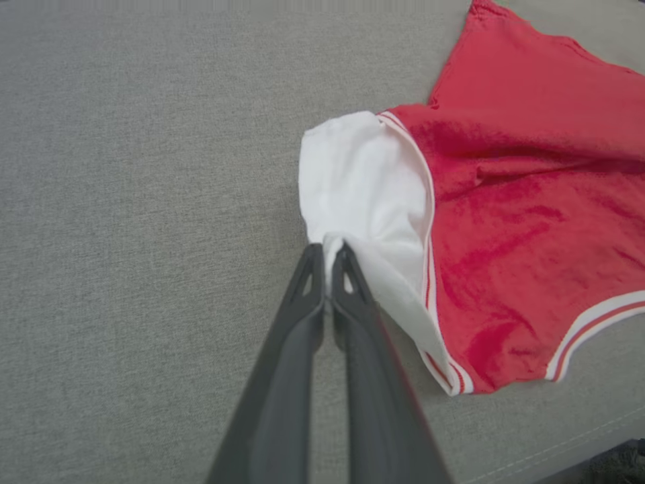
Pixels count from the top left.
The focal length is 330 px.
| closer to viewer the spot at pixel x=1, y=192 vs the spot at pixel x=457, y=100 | the spot at pixel x=1, y=192 |
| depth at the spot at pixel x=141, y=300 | 16.9 cm |
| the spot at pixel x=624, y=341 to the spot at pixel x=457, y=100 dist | 20.1 cm |
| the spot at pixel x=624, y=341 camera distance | 20.4 cm |
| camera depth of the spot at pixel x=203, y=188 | 20.0 cm |
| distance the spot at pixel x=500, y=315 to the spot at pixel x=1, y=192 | 29.9 cm |
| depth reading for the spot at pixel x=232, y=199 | 19.9 cm |
